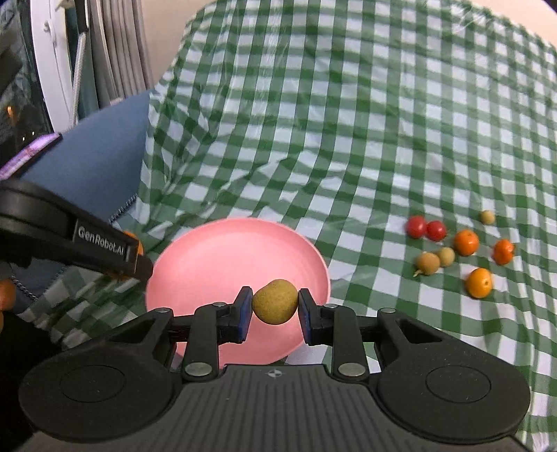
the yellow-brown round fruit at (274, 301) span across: 2.7 centimeters
